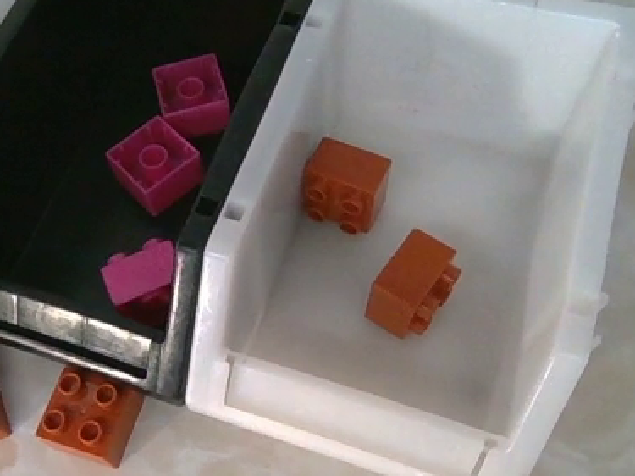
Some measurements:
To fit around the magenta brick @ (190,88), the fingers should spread 32 mm.
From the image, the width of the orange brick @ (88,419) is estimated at 35 mm.
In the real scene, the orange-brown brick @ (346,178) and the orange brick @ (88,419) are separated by 144 mm, point to point.
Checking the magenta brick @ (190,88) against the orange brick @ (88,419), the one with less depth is the orange brick.
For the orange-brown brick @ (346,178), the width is 35 mm.
